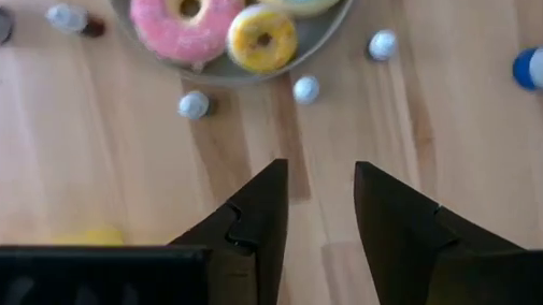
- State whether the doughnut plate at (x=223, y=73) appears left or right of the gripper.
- Should be left.
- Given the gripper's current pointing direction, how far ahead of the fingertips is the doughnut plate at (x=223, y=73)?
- About 161 mm, forward only.
